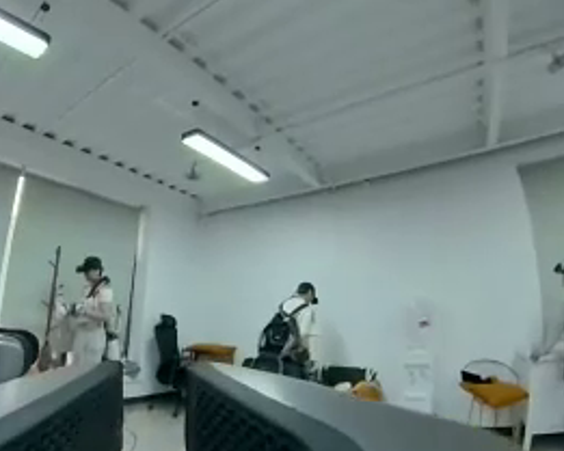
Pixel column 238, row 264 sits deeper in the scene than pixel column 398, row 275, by 0.81 m.
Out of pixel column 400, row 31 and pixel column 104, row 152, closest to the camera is pixel column 400, row 31.
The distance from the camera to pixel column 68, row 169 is 2.86 m.
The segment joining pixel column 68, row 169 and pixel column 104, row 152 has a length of 0.45 m.
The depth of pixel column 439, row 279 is 3.31 m.
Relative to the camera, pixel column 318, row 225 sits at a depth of 3.98 m.
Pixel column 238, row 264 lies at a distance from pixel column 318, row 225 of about 1.15 m.
